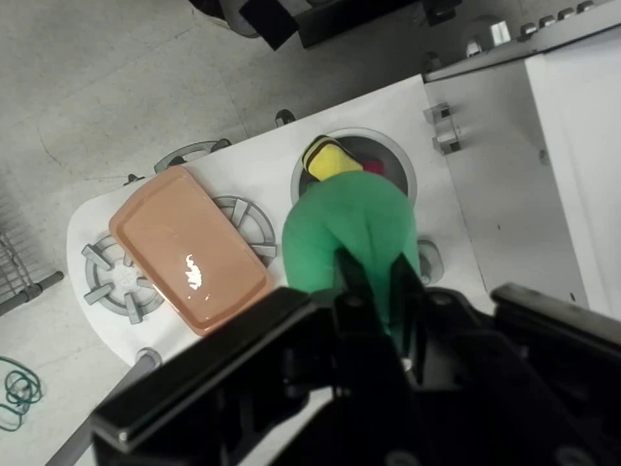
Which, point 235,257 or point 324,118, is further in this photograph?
point 235,257

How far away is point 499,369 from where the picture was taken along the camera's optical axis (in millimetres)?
94

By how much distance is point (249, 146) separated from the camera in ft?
2.093

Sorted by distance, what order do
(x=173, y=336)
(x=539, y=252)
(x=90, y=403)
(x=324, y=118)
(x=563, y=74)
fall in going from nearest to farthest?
(x=563, y=74) → (x=539, y=252) → (x=324, y=118) → (x=173, y=336) → (x=90, y=403)

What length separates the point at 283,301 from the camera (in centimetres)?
12.4

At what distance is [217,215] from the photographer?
643mm

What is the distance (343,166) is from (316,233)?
44.4cm

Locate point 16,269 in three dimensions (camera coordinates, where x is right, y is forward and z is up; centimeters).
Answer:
(-76.5, 120.4, -9.5)

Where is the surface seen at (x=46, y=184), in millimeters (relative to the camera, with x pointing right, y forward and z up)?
(-694, 1217, 128)

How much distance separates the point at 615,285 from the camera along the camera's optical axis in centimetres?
24.4

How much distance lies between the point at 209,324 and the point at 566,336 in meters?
0.630

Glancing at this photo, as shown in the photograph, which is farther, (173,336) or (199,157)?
(173,336)

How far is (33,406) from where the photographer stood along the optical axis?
4.707 feet

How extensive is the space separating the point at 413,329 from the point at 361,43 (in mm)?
983

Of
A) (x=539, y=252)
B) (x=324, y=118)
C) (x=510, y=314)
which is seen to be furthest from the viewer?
(x=324, y=118)

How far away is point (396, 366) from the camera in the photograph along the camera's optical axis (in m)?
0.095

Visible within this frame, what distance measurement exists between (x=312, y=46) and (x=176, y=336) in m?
0.671

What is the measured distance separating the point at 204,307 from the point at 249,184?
0.195m

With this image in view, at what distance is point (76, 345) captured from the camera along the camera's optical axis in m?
1.358

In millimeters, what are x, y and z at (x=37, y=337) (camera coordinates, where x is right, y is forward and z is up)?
(-807, 1367, -309)

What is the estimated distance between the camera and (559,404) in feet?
0.272

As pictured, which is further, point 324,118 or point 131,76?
point 131,76

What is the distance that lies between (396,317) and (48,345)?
1490mm
